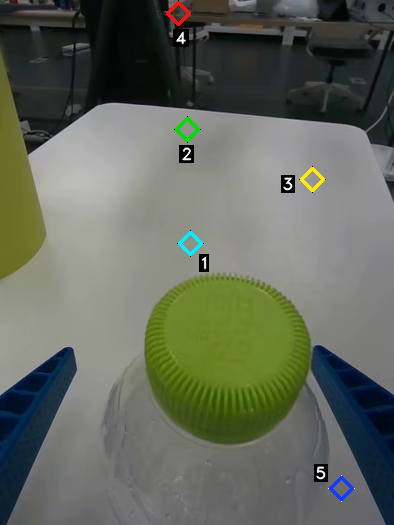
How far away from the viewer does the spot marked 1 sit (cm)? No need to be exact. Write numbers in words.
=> forty centimetres
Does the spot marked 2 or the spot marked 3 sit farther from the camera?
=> the spot marked 2
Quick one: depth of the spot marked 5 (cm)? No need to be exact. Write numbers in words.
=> twenty-one centimetres
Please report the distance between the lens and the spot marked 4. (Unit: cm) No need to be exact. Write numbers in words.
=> two hundred twenty-two centimetres
